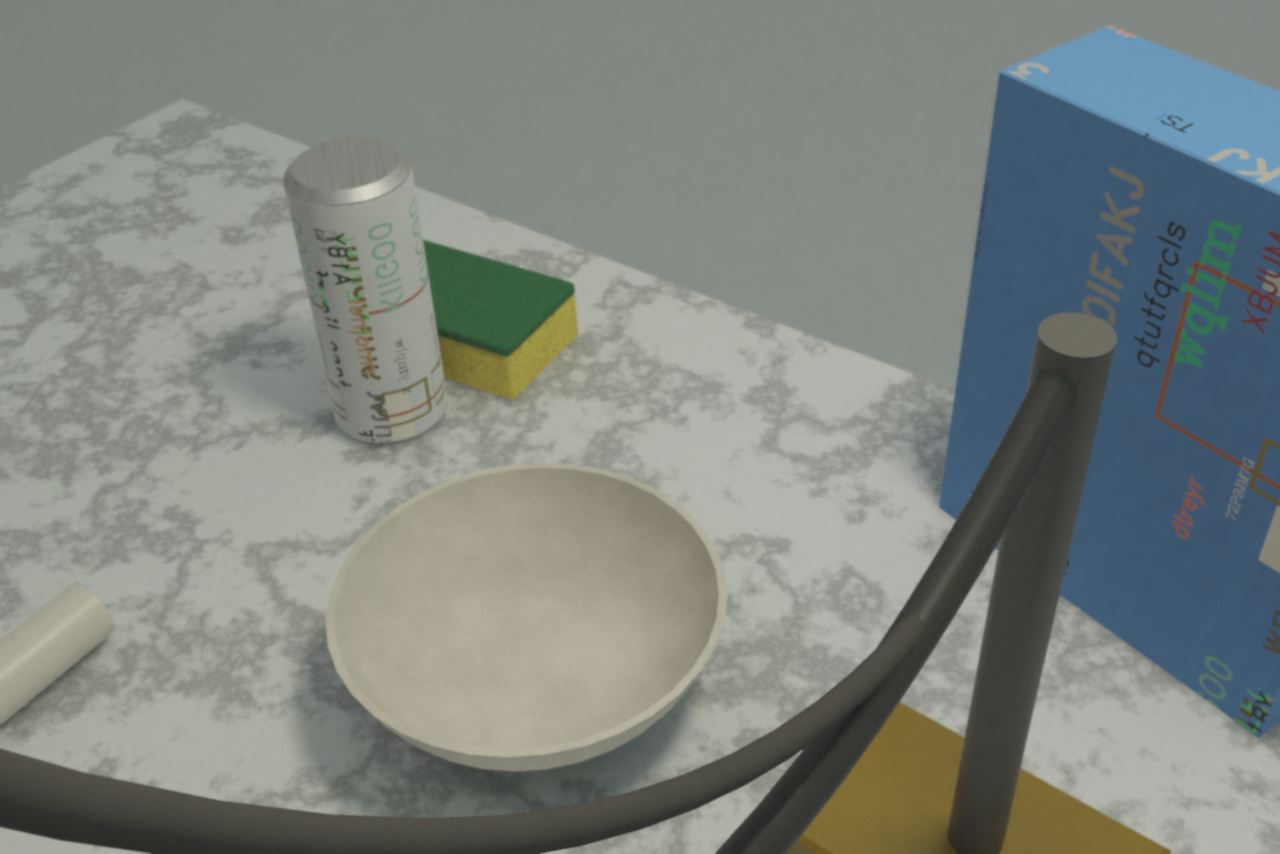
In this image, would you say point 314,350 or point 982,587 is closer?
point 982,587

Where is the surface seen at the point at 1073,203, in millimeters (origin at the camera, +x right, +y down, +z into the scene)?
(146, -75, 472)

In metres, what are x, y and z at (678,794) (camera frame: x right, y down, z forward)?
(0.007, 0.063, 0.242)

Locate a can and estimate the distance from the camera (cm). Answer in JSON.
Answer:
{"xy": [368, 287], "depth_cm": 59.0}

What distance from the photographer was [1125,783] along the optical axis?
0.49 metres

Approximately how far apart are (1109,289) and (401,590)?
0.930ft

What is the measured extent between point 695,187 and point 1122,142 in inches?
65.21

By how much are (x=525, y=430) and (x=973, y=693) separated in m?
0.29

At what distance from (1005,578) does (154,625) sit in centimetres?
35.3

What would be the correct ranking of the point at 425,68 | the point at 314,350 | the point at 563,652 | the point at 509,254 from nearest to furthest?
the point at 563,652 → the point at 314,350 → the point at 509,254 → the point at 425,68

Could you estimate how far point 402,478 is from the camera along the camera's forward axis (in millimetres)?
631

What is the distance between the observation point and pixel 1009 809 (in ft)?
1.44

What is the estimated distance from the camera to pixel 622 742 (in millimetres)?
473

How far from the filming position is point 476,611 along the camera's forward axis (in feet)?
1.83

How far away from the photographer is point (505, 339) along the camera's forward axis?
0.66m

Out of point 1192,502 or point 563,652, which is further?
point 563,652

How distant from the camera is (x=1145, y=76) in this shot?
18.38 inches

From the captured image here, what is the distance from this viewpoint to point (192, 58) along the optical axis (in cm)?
248.9
